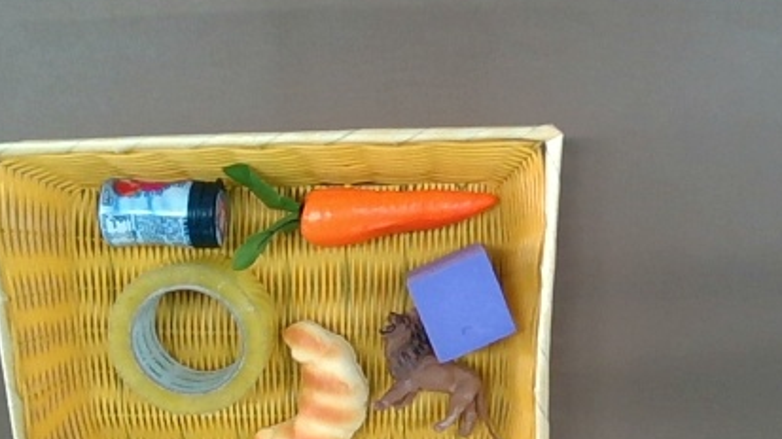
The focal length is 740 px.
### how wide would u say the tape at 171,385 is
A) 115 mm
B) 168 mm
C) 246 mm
A

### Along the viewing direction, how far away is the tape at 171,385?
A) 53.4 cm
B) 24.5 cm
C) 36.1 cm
A

